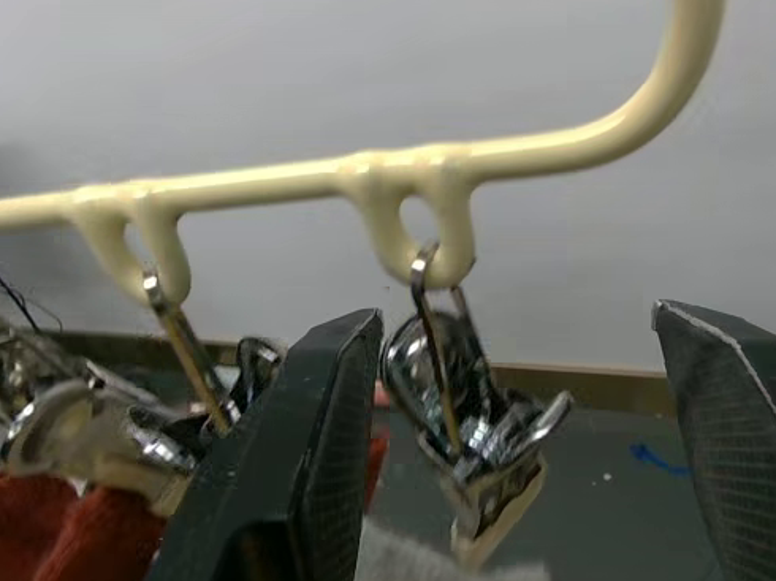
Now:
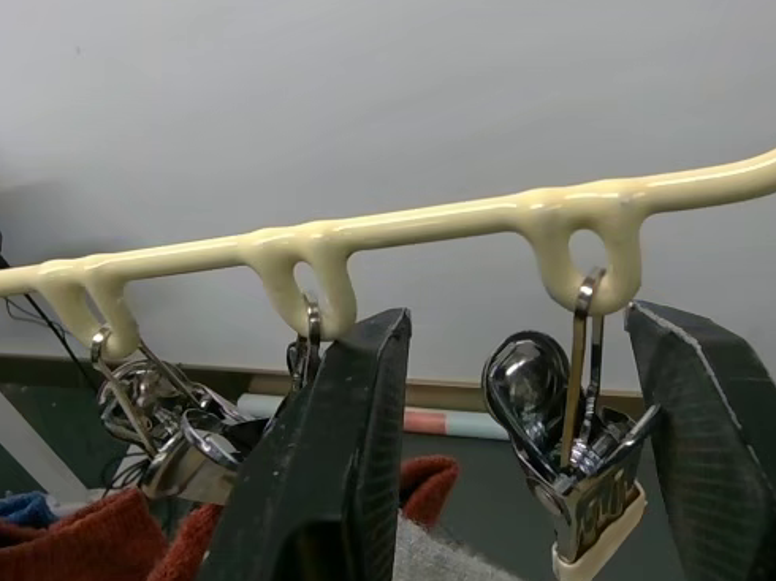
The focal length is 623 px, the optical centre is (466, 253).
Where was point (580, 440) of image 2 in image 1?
moved
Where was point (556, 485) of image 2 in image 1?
moved
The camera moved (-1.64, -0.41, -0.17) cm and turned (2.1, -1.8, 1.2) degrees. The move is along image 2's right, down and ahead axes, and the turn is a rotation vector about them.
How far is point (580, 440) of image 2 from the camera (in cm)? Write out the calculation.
Same point in image 1: it moved, so can't triangulate
Depth by eye ≈ 10.2 cm
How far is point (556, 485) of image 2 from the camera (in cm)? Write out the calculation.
Same point in image 1: it moved, so can't triangulate
Depth by eye ≈ 10.1 cm
